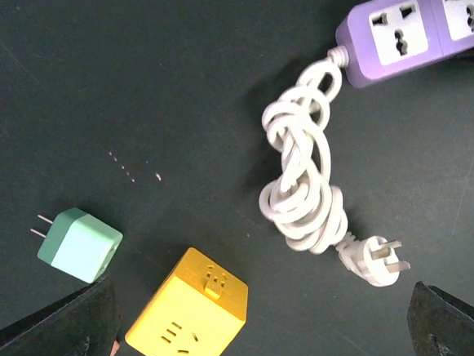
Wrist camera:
In the camera's image, would moving the purple socket strip straight to the left head it toward the yellow cube socket?
yes
Someone behind the camera is looking at the purple socket strip. Which way should they turn their head to see the yellow cube socket, left or right?
left
If you scatter-plot the objects' pixel coordinates on matplotlib's default y-up axes without inverting them, which of the purple socket strip or the yellow cube socket is plotted higher?
the yellow cube socket
To drag a selection box from the center of the purple socket strip to the center of the yellow cube socket in top-origin pixel coordinates, would the y displacement be positive or negative?
positive
